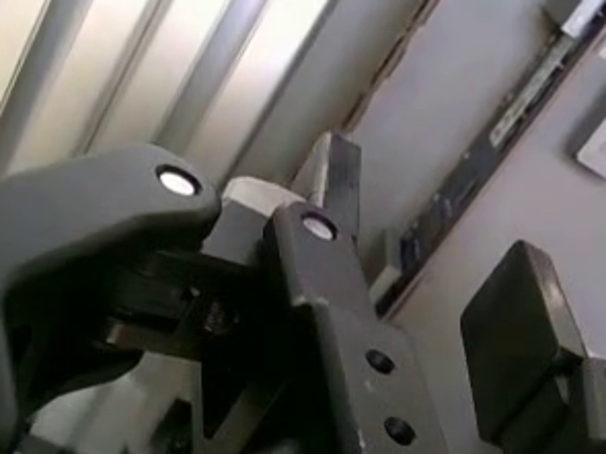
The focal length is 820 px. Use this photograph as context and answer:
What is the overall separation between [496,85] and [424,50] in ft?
0.071

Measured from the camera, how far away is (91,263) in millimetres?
91

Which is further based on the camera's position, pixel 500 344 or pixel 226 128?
pixel 226 128

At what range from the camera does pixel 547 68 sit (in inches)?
7.91

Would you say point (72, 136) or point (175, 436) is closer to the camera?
point (175, 436)

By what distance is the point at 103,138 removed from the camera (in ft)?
0.783

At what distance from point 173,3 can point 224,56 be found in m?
0.019

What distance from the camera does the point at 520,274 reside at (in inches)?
5.86

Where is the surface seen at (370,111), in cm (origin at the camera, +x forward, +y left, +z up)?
(22.2, -1.9, 3.1)

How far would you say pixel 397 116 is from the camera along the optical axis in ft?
0.727

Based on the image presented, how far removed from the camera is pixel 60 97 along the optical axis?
23.4 centimetres

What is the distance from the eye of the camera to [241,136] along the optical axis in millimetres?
234

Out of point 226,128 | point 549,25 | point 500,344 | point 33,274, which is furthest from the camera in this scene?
point 226,128

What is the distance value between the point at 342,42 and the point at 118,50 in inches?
2.39

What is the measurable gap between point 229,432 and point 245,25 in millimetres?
140

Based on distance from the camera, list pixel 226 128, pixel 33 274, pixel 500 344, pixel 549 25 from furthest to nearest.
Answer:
pixel 226 128 > pixel 549 25 > pixel 500 344 > pixel 33 274

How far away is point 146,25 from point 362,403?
0.167m

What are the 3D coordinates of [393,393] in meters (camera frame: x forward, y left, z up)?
(0.084, -0.010, -0.017)

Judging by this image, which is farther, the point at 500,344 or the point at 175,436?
the point at 175,436

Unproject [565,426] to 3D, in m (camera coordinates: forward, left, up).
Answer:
(0.113, -0.038, -0.029)

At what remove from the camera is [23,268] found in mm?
81

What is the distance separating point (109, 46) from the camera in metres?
0.227

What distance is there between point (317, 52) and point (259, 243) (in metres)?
0.111
